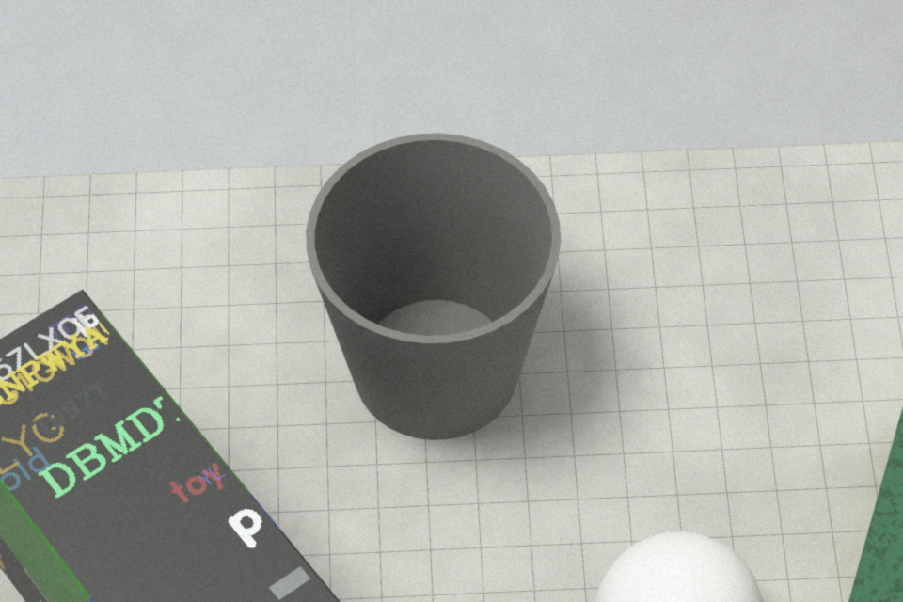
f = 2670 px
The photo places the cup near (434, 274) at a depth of 979mm.
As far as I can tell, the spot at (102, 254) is 1007mm from the camera.
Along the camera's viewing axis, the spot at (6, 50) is 2101mm out.
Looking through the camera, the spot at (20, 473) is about 839mm away.
